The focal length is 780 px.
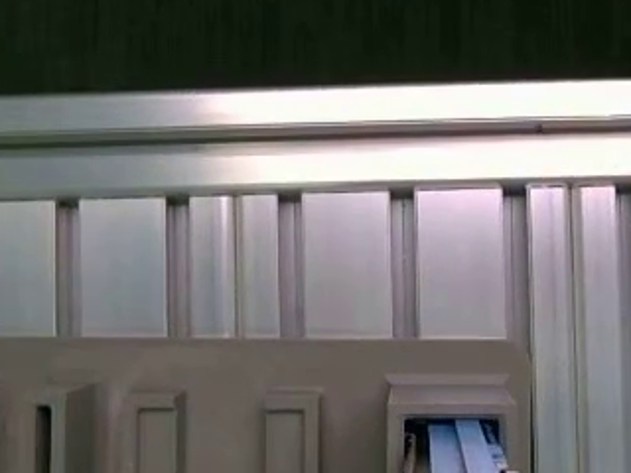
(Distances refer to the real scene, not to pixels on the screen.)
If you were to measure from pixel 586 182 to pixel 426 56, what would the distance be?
0.852m

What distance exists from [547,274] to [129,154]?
153mm

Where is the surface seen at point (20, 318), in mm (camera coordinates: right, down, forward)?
(-103, 29, 288)

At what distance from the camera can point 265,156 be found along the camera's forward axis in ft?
0.915

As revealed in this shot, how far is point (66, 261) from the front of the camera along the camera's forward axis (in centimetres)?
28.8

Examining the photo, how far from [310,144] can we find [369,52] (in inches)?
33.49

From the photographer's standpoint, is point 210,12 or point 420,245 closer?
point 420,245

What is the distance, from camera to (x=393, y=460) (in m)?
0.228

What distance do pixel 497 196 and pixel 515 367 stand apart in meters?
0.060

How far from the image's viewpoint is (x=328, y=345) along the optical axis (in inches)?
10.51

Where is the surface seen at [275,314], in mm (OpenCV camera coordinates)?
(-14, 27, 277)

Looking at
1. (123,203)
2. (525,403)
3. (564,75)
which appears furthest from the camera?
(564,75)

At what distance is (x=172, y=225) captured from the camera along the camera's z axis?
0.283 metres

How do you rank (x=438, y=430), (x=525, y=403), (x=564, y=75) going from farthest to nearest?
(x=564, y=75), (x=525, y=403), (x=438, y=430)

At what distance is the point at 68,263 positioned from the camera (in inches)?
11.33

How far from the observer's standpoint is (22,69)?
3.807ft

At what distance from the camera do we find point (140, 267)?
283 millimetres

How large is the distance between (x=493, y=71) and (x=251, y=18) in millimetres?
349

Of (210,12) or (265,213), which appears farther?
(210,12)

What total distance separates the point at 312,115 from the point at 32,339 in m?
0.124

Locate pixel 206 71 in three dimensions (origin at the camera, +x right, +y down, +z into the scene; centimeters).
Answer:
(-15.1, -23.1, 112.3)

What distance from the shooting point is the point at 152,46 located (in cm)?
113.5

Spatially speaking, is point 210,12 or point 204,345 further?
point 210,12
